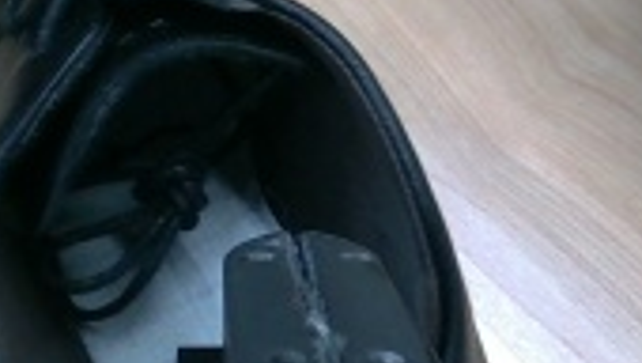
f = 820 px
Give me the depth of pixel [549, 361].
Close to 20.1 cm.
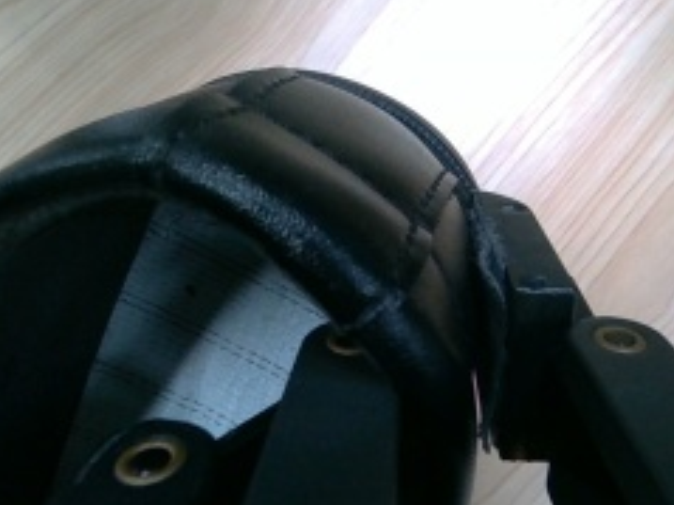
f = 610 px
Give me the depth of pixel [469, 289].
Close to 8.6 cm.
